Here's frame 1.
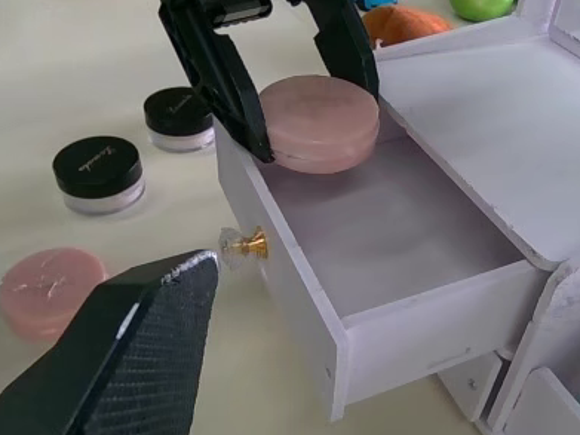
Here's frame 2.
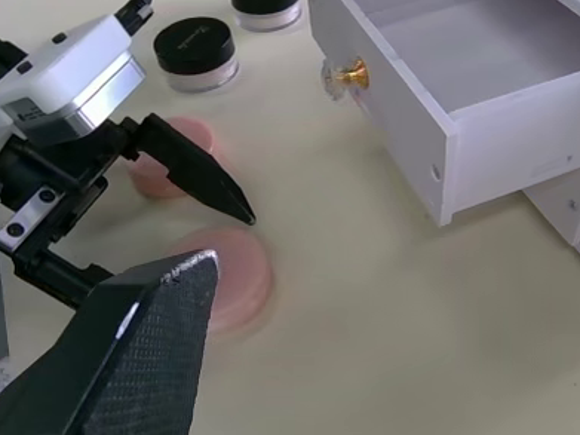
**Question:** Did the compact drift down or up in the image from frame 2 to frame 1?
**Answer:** down

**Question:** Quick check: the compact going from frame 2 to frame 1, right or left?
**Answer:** left

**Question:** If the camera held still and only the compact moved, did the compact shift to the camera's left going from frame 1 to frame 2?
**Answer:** no

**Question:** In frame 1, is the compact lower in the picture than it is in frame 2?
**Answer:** yes

